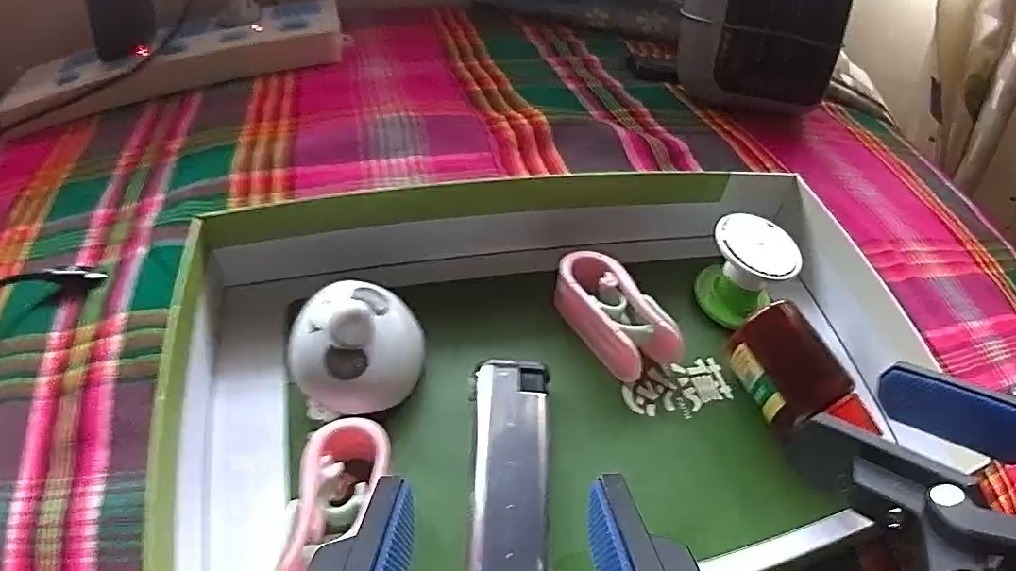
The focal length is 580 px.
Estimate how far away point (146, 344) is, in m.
0.183
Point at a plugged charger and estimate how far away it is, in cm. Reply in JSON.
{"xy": [117, 9], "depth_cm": 27.4}
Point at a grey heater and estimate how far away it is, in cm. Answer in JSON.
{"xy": [768, 18], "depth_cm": 28.7}
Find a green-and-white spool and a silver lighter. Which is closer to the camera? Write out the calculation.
Green-and-white spool: pixel (749, 268), depth ≈ 18.5 cm
Silver lighter: pixel (513, 447), depth ≈ 15.9 cm
Comparison: 15.9 < 18.5
Closer to the camera: silver lighter
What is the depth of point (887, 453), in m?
0.110
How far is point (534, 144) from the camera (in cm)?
28.1
